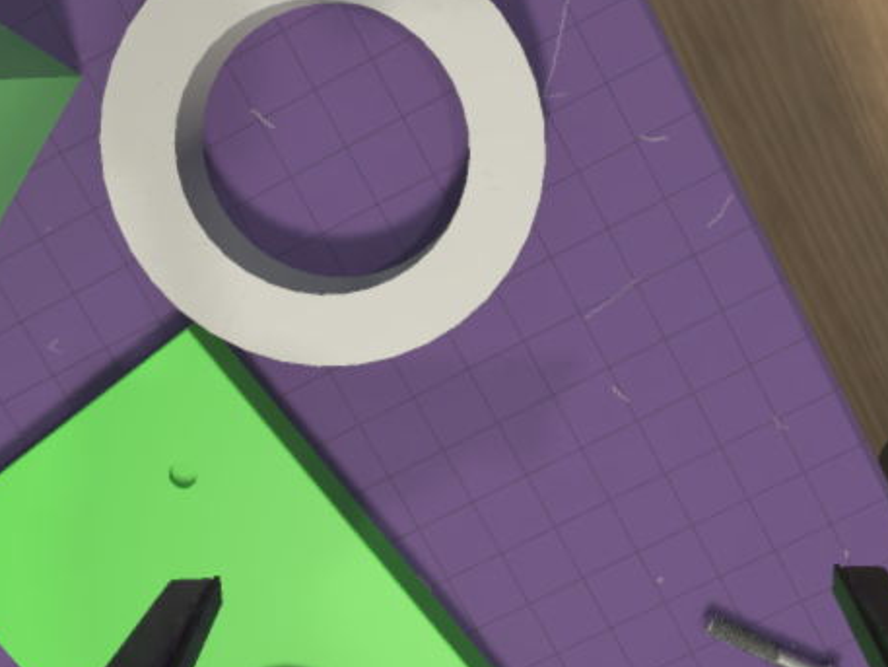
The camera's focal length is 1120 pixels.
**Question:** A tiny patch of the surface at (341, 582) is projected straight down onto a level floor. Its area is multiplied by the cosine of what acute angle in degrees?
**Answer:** 0°

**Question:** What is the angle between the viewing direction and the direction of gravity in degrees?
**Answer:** 15°

